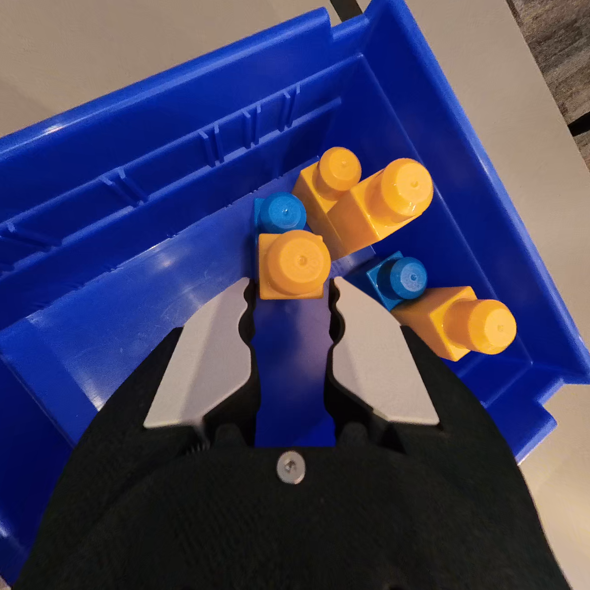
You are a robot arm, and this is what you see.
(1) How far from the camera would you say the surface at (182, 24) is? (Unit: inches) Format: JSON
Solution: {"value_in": 7.3}
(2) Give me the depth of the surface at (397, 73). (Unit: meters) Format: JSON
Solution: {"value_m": 0.121}
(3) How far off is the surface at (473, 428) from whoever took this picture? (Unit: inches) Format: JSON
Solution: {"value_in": 2.4}
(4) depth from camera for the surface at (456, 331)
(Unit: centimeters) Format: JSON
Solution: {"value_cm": 12.7}
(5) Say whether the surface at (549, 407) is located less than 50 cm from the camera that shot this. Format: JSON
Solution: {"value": true}
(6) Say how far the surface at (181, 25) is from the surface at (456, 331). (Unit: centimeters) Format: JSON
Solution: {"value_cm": 28.4}
